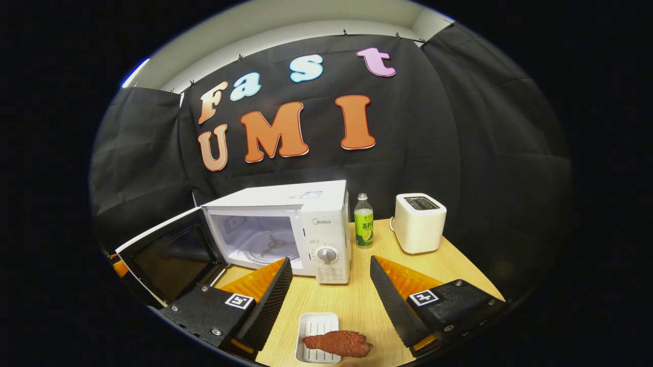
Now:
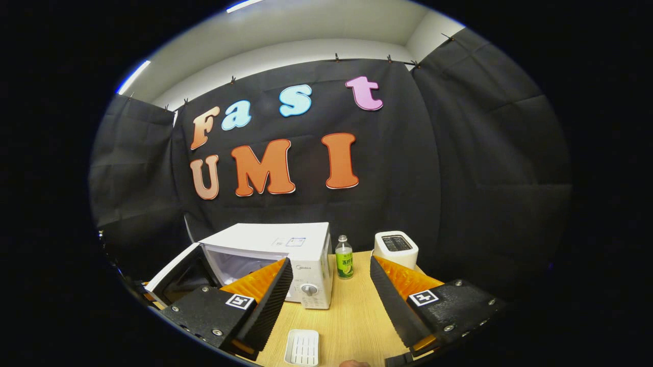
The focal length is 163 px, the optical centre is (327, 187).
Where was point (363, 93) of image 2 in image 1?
[375, 61]
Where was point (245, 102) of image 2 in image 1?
[254, 74]
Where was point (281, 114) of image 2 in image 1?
[292, 81]
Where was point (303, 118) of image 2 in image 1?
[315, 83]
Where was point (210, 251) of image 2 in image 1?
[213, 216]
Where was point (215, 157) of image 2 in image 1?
[224, 126]
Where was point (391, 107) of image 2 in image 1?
[404, 75]
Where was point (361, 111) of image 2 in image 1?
[375, 77]
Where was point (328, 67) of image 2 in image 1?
[337, 40]
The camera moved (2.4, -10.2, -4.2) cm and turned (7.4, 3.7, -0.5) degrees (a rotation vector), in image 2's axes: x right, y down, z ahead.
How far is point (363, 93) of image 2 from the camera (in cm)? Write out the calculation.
Same point in image 1: (375, 61)
Lens distortion: too large to triangulate
Estimated depth ≈ 76.5 cm
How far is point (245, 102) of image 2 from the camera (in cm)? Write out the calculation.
Same point in image 1: (254, 74)
Lens distortion: too large to triangulate
Estimated depth ≈ 78.7 cm
